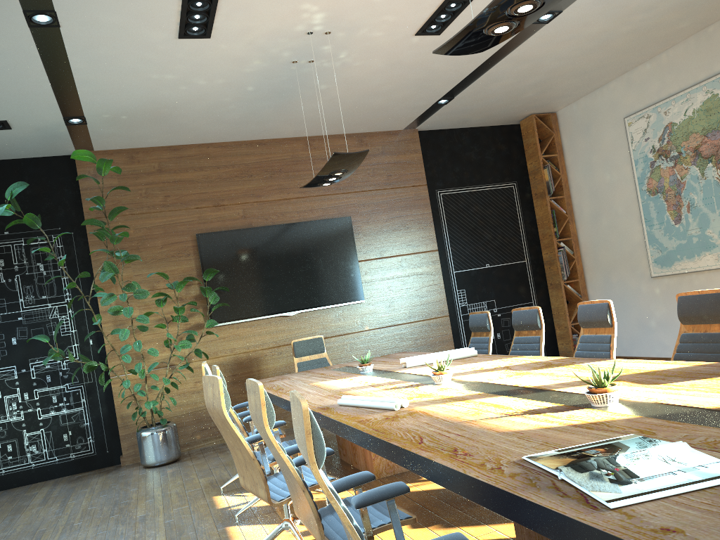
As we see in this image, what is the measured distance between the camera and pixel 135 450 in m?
7.32

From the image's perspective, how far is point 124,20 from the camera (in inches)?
179

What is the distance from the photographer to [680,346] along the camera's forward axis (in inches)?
155

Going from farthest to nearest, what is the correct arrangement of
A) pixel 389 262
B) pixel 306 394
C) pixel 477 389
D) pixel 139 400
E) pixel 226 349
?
pixel 389 262 > pixel 226 349 > pixel 139 400 > pixel 306 394 > pixel 477 389

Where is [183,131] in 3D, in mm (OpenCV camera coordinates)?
(-2056, -1941, 7241)

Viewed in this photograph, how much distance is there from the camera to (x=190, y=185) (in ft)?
25.3

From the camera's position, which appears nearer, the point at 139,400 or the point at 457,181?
the point at 139,400

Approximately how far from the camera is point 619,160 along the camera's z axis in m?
8.14

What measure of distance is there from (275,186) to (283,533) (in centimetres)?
505

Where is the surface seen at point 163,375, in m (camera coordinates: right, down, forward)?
(-2.36, 0.92, 7.47)

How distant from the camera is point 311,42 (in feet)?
17.8

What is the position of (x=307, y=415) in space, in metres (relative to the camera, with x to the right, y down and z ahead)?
(-0.15, 0.34, 1.80)

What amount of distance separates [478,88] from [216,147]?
330cm

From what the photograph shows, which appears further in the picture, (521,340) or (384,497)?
(521,340)

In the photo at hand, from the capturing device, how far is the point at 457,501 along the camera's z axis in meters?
4.09

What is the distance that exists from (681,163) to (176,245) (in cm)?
606

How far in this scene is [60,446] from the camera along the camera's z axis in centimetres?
715

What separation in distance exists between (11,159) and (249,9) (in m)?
4.09

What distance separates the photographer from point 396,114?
7.97 meters

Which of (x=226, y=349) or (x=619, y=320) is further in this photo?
(x=619, y=320)

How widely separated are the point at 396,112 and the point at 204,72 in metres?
2.88

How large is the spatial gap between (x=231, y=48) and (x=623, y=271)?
5825 millimetres

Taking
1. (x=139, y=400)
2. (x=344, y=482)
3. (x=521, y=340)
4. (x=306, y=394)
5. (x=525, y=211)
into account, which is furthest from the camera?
(x=525, y=211)
